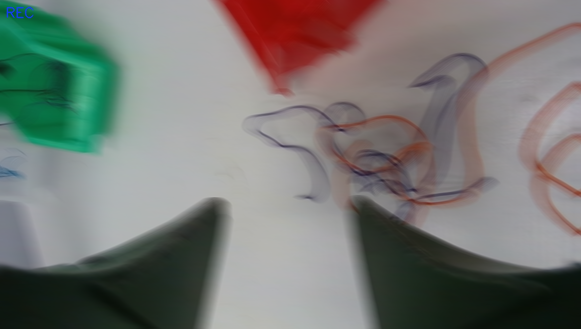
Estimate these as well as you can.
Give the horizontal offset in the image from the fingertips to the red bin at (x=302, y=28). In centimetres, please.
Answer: Right 0.7 cm
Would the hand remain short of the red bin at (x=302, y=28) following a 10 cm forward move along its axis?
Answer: Nope
